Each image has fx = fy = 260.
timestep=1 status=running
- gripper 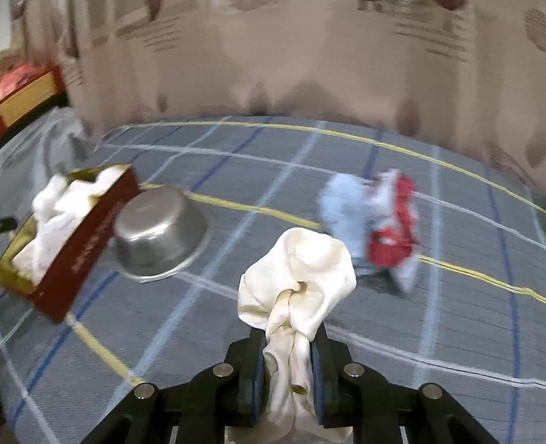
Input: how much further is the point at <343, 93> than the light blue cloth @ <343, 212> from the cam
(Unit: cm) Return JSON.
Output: {"estimate_cm": 16.6}
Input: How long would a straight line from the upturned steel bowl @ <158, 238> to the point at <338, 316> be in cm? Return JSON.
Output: {"estimate_cm": 18.3}
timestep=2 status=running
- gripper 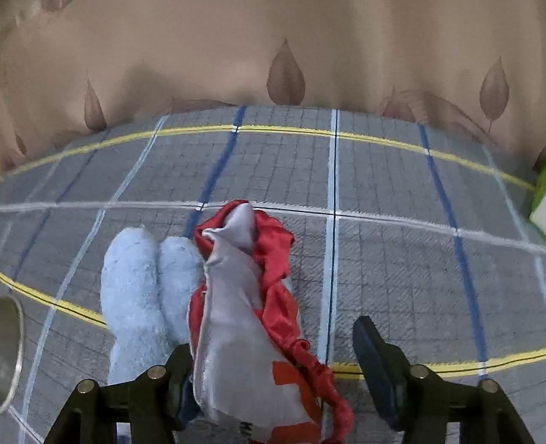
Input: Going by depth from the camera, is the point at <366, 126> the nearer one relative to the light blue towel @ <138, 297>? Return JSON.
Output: {"estimate": false}
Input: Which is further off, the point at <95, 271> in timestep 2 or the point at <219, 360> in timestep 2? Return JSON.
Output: {"estimate": "point at <95, 271> in timestep 2"}
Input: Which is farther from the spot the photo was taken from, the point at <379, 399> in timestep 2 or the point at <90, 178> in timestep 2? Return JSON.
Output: {"estimate": "point at <90, 178> in timestep 2"}
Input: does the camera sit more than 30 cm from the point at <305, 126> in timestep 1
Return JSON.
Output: {"estimate": true}
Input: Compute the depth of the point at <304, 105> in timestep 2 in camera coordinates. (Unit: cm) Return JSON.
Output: {"estimate_cm": 28.5}
